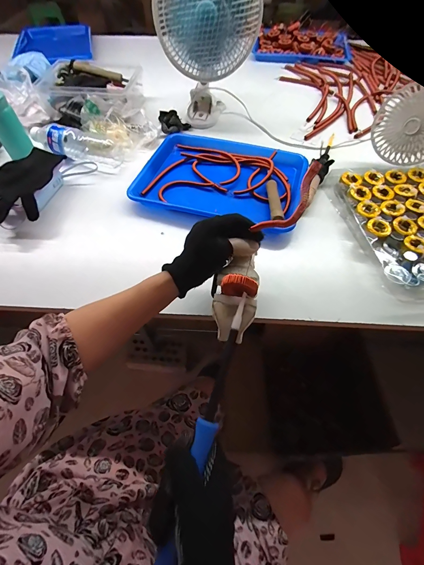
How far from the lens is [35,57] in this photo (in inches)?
33.77

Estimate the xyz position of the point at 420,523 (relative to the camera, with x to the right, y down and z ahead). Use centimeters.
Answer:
(63.3, 73.3, 84.8)

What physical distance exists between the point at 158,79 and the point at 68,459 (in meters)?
1.331

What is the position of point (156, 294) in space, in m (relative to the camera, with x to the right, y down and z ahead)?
(-0.069, 0.015, 0.347)

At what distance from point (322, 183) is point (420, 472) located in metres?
1.009

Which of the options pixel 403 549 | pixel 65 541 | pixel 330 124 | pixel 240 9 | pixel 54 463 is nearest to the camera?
pixel 65 541

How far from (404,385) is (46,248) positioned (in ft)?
4.612

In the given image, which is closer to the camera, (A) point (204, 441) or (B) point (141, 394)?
(A) point (204, 441)

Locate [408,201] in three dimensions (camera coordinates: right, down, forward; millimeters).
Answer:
(364, -150, 515)

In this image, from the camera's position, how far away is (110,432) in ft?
1.688

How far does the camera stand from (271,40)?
40.40 inches

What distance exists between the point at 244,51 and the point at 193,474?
77.8 centimetres

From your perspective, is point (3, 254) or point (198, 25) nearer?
point (3, 254)

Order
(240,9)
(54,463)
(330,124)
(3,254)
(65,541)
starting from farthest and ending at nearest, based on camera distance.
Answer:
(330,124) → (240,9) → (3,254) → (54,463) → (65,541)

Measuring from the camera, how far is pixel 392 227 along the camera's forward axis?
1.567 ft

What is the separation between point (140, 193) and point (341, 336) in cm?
67.4

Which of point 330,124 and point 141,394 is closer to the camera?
point 330,124

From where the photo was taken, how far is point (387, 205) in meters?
0.514

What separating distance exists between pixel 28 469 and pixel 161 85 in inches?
52.34

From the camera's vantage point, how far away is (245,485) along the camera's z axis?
0.562 m

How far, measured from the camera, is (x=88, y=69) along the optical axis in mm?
762

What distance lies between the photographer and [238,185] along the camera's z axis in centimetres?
58.8

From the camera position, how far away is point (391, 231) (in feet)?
1.559
